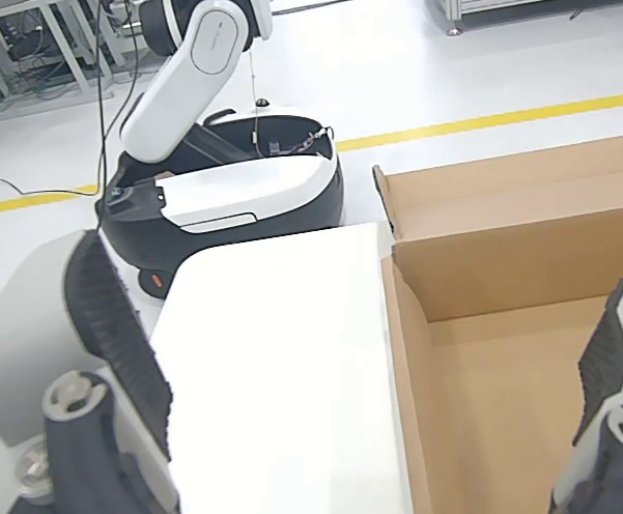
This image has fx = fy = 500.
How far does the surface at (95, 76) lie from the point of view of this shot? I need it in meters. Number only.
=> 3.42
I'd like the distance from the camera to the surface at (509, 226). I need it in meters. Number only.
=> 0.32
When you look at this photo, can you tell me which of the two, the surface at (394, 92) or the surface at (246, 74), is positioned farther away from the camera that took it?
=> surface at (246, 74)
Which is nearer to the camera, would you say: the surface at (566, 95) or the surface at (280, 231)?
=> surface at (280, 231)
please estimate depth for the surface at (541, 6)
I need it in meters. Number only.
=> 2.79
